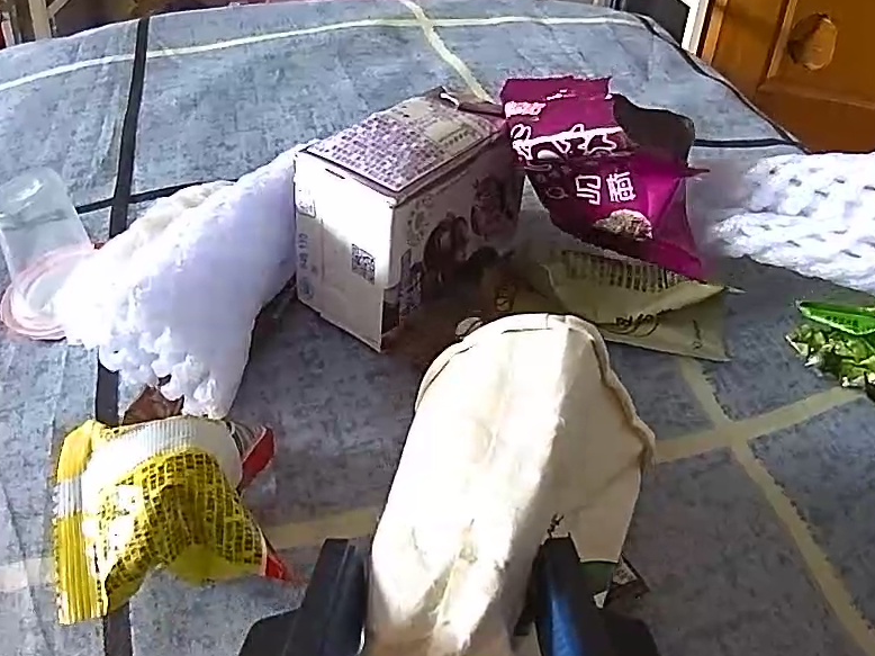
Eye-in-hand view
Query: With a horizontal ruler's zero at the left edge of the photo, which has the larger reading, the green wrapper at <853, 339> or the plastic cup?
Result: the green wrapper
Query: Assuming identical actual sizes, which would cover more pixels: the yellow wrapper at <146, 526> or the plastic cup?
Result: the yellow wrapper
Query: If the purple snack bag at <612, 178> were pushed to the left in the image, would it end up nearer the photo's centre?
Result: yes
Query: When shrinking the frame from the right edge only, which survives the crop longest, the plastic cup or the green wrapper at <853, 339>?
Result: the plastic cup
